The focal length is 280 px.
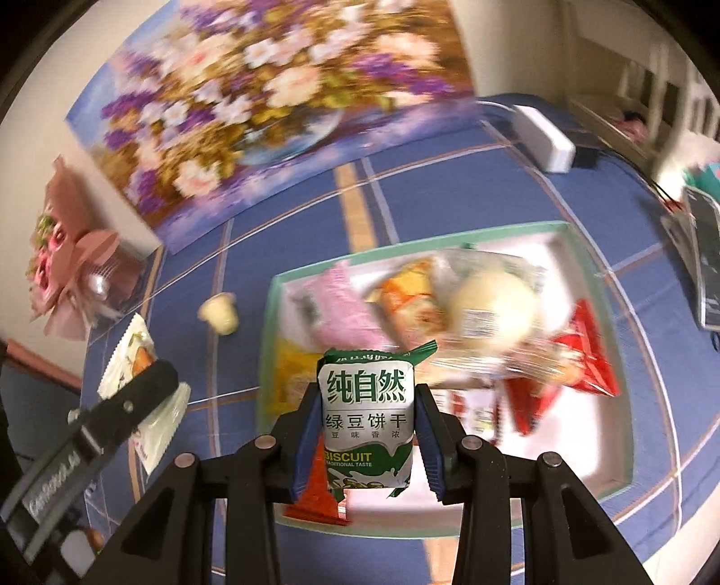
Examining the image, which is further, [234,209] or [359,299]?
[234,209]

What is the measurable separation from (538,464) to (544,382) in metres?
0.098

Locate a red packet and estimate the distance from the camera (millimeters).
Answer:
(585, 355), 134 millimeters

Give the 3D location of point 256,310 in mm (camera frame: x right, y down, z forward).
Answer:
(-123, -8, 298)

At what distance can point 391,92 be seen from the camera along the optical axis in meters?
0.277

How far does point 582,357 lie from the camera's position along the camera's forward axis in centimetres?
13.4

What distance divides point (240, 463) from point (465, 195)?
1.018 feet

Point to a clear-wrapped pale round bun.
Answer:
[495,315]

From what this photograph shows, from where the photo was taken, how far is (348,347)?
0.665ft

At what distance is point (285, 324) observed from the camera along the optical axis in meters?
0.264

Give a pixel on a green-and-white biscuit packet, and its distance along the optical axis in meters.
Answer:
(366, 418), 0.106 meters

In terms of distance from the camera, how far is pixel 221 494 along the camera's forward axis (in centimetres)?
6.1

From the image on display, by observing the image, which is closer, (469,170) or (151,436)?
(151,436)

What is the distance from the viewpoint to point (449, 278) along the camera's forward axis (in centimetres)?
19.6

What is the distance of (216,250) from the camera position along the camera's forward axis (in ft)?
1.243

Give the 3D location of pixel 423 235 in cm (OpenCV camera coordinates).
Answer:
(5.9, -8.3, 26.7)

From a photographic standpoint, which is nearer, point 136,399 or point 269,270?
point 136,399

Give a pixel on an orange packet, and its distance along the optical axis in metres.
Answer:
(414, 302), 0.193 metres

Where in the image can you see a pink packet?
[342,307]

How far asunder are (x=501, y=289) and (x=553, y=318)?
10.0 cm

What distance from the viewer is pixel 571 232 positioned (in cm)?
18.6

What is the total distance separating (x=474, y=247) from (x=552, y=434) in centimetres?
16.9
